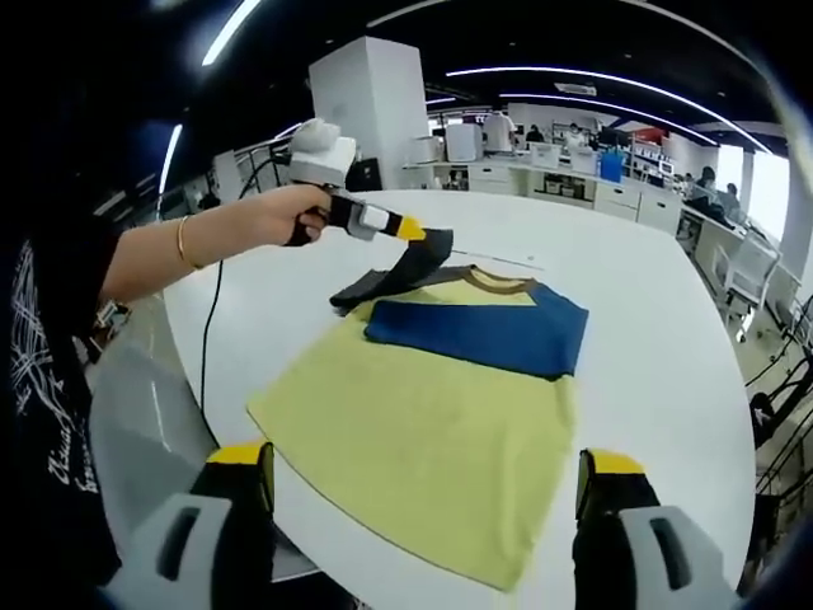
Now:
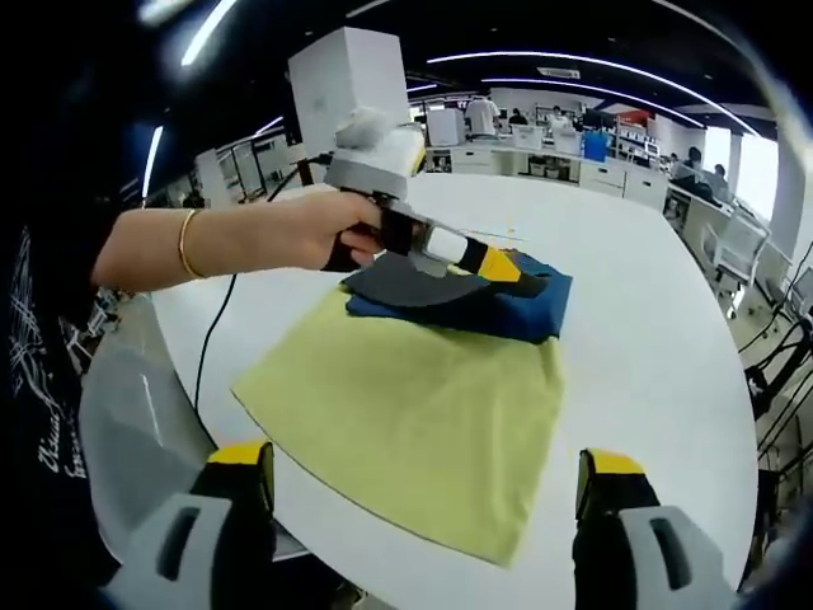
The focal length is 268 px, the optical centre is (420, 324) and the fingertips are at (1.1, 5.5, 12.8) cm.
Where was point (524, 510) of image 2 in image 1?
[530, 539]
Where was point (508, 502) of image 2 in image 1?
[515, 531]
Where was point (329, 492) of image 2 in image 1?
[339, 514]
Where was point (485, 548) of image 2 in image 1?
[492, 575]
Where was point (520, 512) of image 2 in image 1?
[527, 541]
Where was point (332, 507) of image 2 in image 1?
[343, 530]
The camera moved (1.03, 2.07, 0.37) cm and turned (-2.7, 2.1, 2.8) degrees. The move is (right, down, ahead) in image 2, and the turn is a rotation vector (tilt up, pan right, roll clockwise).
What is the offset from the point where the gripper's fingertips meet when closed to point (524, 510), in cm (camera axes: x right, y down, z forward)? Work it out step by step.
In image 1: (530, 539)
Lens distortion: too large to triangulate
Depth by eye ≈ 16.5 cm
Right of the camera ≈ 8.3 cm
Down from the camera ≈ 14.9 cm
From the fingertips = (right, down, depth) − fingertips = (8.3, 14.9, 16.5) − (1.1, 5.5, 12.8) = (7.2, 9.4, 3.7) cm
Would the fingertips close on that exact spot? no
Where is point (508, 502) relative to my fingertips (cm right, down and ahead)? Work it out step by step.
In image 1: (515, 531)
Lens distortion: too large to triangulate
Depth by eye ≈ 17.3 cm
Right of the camera ≈ 7.1 cm
Down from the camera ≈ 14.4 cm
From the fingertips = (right, down, depth) − fingertips = (7.1, 14.4, 17.3) − (1.1, 5.5, 12.8) = (6.0, 8.9, 4.5) cm
Would the fingertips close on that exact spot? no
